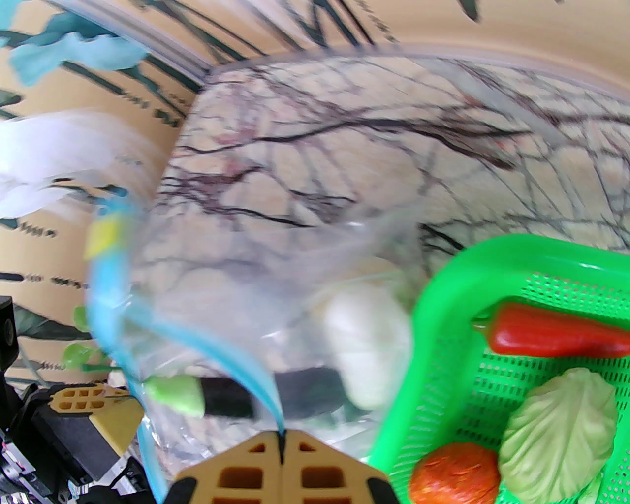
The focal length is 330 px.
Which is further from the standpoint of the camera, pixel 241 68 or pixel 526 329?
pixel 241 68

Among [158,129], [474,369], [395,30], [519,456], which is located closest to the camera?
[519,456]

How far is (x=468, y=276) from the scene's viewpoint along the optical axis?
0.538ft

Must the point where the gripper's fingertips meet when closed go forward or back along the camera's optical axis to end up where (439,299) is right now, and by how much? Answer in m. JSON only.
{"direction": "forward", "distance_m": 0.080}

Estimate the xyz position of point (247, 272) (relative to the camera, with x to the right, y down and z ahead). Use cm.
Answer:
(-4.3, 2.0, 38.4)

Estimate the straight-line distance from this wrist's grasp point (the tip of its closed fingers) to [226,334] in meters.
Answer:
0.302

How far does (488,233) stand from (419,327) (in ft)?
0.426

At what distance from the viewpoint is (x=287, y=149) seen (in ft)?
1.270

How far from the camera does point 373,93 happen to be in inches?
13.00

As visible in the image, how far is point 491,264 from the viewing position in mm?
157

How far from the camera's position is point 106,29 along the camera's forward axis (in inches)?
16.26

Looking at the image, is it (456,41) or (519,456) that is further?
(456,41)

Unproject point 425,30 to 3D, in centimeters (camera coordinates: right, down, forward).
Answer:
(16.6, -26.4, 28.8)

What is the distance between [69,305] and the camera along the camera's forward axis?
0.526 metres

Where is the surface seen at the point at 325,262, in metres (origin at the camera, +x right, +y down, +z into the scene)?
(0.040, 0.008, 0.326)

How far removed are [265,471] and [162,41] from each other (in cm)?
65.7

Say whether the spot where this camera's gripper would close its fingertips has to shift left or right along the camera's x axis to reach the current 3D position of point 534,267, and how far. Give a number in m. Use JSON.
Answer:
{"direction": "right", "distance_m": 0.139}

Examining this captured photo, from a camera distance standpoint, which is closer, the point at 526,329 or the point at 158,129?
the point at 526,329

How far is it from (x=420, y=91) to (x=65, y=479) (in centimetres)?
46.2

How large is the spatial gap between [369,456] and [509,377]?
13.1 centimetres

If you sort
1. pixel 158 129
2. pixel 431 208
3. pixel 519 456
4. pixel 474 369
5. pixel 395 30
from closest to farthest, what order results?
pixel 519 456, pixel 474 369, pixel 431 208, pixel 395 30, pixel 158 129

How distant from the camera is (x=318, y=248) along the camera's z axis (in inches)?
13.19

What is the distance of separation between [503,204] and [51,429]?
0.374 m

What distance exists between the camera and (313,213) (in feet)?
1.137

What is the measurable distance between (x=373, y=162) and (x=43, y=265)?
552 mm

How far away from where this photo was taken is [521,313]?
0.591 ft

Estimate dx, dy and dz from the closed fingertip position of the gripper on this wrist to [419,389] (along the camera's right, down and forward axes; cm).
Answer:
(7.6, 2.9, 7.9)
